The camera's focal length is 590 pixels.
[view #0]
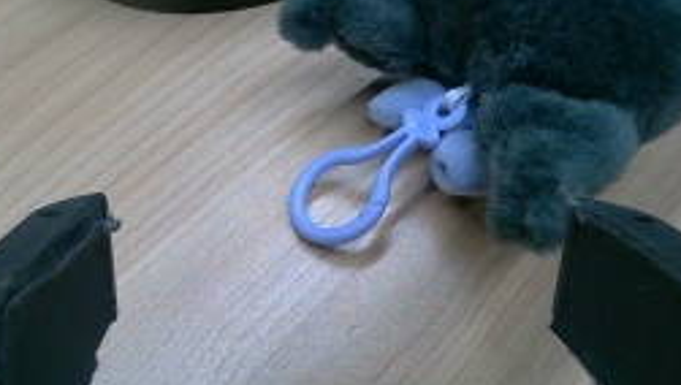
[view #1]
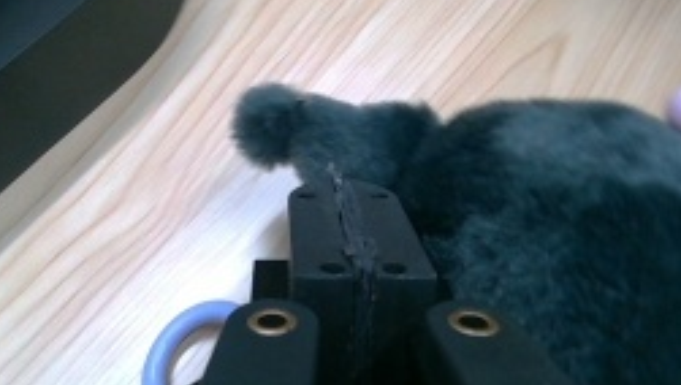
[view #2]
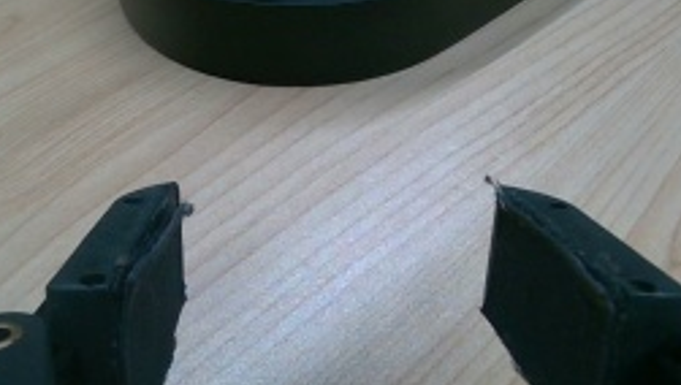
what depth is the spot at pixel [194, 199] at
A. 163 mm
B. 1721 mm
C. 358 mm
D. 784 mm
A
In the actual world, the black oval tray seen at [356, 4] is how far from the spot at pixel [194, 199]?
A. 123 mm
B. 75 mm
B
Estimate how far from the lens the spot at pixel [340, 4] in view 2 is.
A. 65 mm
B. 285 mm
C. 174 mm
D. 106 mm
C
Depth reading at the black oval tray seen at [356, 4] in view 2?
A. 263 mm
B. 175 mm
B
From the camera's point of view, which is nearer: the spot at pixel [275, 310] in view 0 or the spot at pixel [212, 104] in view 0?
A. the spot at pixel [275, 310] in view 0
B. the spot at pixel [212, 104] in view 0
A
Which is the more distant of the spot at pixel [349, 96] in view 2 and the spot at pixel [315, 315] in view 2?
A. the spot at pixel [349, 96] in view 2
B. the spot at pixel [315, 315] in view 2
A
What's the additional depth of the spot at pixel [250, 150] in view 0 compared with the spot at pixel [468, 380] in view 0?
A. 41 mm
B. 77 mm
A
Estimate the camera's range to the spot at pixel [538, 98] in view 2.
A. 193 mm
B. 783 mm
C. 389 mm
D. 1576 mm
A
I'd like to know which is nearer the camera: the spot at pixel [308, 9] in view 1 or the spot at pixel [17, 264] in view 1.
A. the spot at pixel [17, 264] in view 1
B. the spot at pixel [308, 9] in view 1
A
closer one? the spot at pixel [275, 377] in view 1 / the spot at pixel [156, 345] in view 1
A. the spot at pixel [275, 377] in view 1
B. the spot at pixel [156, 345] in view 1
A
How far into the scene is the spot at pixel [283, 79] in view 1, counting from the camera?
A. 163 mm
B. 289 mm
A
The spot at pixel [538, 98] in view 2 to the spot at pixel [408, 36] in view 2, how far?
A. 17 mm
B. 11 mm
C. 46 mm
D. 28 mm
C
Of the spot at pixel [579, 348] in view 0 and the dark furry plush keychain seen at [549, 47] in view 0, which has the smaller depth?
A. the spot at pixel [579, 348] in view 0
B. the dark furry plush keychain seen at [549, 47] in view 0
A
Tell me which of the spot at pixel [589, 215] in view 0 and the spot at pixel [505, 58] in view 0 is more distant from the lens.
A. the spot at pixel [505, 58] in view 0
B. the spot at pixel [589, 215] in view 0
A
